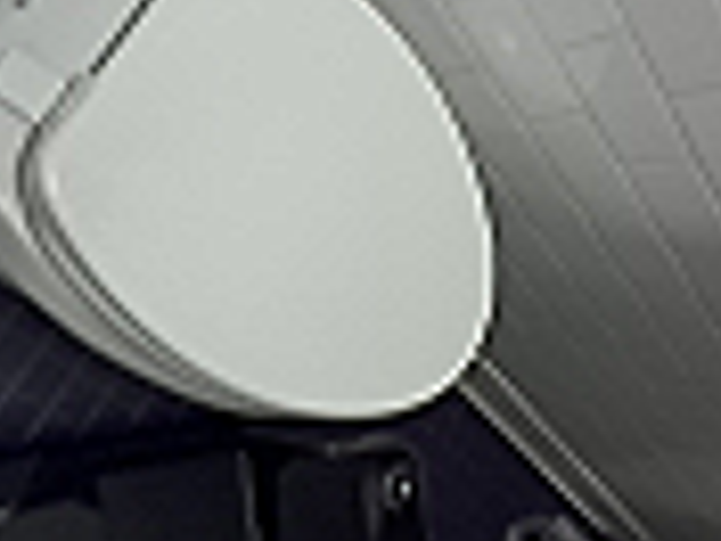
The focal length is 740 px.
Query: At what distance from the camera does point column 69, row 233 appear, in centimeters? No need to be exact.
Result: roughly 48 cm
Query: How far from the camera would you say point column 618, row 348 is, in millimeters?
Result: roughly 1048 mm
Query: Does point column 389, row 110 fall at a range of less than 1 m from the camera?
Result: yes
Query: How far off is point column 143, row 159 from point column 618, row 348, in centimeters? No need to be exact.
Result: roughly 77 cm
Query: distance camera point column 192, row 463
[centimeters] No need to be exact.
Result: roughly 79 cm
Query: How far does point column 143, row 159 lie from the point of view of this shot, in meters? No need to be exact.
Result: roughly 0.51 m
